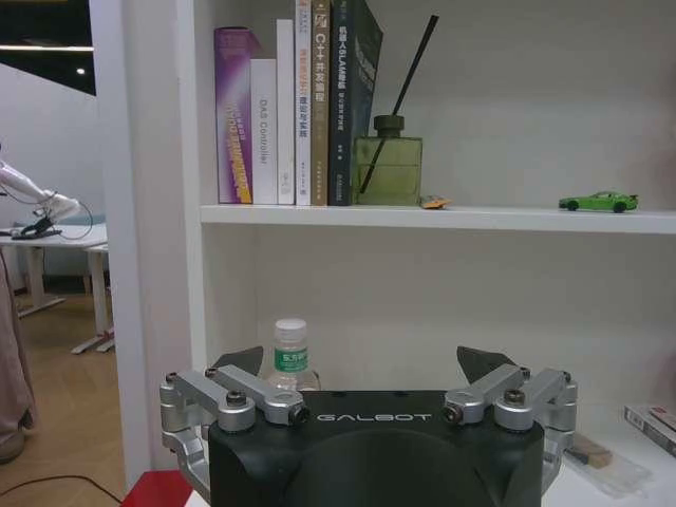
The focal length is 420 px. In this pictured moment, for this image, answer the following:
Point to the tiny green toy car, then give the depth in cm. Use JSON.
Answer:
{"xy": [600, 201], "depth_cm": 49.5}

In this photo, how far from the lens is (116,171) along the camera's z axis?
2.303ft

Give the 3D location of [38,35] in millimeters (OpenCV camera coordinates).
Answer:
(-2936, -2189, 4042)

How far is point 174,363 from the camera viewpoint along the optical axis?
764 mm

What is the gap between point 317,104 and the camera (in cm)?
48.3

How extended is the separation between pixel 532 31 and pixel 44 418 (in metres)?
2.47

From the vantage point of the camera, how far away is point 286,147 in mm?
495

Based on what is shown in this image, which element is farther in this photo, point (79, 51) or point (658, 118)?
point (79, 51)

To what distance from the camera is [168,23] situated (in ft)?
2.17

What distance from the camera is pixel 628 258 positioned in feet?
2.25

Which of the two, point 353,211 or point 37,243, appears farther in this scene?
point 37,243

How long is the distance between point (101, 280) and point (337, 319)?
2.72 meters

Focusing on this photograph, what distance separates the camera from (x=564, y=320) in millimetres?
708

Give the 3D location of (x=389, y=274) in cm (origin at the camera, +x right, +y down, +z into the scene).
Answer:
(8.4, 2.5, 70.7)

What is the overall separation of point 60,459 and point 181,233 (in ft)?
5.21

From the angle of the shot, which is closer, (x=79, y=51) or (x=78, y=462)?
(x=78, y=462)

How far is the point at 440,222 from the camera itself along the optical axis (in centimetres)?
44.9

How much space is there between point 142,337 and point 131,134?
355mm
